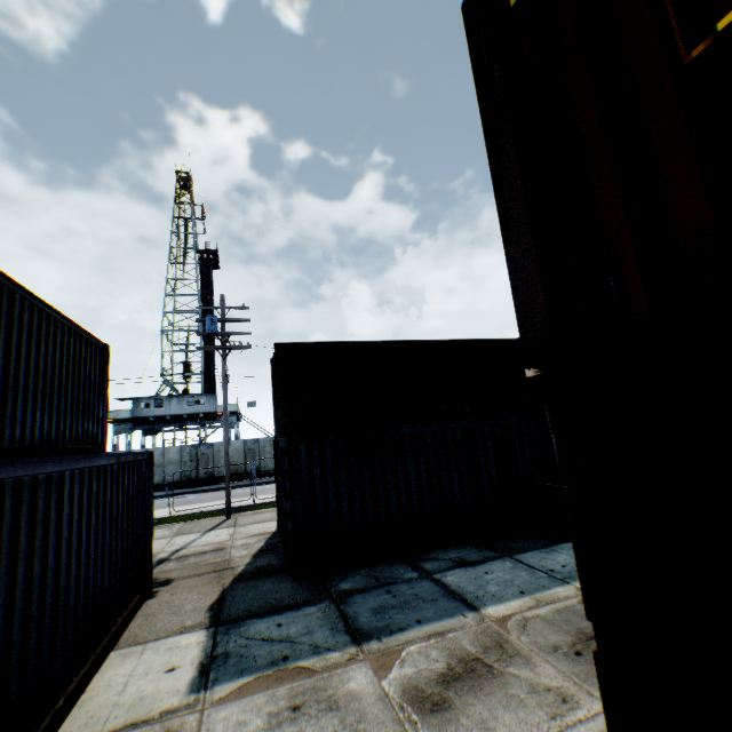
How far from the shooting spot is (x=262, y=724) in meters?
3.89

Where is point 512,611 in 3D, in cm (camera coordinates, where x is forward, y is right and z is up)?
(568, 228, -380)

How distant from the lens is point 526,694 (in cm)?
394

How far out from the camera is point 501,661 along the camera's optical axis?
178 inches

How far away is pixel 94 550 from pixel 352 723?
4.23 m

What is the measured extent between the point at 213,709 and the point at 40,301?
286 inches

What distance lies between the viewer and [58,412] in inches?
293

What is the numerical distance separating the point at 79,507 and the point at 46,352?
380 cm

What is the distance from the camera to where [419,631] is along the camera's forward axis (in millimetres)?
5363

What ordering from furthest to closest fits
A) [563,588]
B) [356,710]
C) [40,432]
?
1. [40,432]
2. [563,588]
3. [356,710]

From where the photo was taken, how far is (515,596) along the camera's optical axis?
6.14 m

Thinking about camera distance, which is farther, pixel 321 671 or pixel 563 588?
pixel 563 588

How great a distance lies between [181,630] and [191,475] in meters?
26.6

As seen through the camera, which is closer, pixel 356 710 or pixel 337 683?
pixel 356 710

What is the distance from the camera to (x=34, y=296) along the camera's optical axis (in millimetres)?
6695

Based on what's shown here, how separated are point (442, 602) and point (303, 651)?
7.88 feet

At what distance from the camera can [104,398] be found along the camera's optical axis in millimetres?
9703

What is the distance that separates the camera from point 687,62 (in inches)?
57.6

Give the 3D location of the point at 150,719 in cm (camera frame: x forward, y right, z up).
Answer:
(412, -243, -399)

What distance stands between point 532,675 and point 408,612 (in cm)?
217

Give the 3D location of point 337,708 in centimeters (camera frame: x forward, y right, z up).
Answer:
(401, -31, -375)

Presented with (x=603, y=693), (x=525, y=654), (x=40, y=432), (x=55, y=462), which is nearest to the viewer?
(x=603, y=693)

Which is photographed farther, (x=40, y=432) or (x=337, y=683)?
(x=40, y=432)
